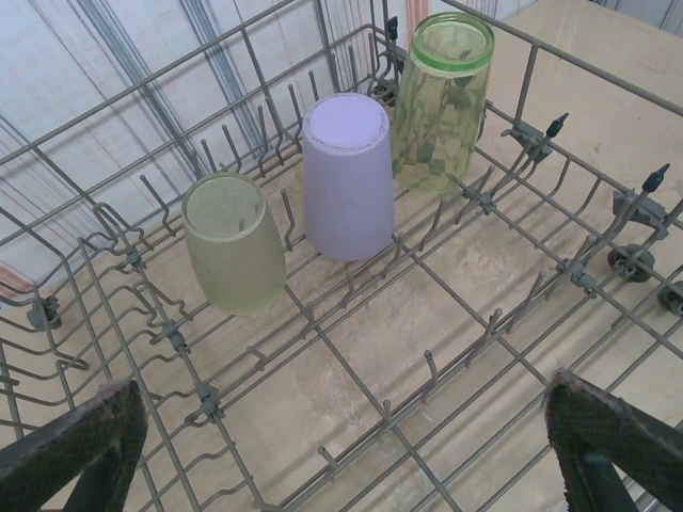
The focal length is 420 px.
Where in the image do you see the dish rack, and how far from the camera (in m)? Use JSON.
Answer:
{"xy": [310, 318], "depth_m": 0.357}

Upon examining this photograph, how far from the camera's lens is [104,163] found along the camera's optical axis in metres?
0.47

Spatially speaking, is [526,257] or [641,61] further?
[641,61]

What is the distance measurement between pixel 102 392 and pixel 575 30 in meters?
0.69

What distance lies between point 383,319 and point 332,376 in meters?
0.07

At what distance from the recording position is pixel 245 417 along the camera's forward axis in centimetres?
36.5

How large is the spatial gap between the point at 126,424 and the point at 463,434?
30.0 cm

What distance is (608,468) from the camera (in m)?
0.08

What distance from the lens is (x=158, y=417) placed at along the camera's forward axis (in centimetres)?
30.8

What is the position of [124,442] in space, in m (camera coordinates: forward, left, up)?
(0.088, 0.045, -0.040)

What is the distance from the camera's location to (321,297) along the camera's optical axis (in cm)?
38.6

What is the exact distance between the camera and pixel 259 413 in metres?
0.36

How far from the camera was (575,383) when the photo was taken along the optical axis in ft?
0.27

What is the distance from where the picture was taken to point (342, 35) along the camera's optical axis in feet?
1.68

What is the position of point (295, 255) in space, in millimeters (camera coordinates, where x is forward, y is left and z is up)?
(446, 45, -2)

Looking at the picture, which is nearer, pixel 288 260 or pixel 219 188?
pixel 219 188

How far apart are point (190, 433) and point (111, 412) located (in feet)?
1.06

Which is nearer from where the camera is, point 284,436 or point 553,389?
point 553,389
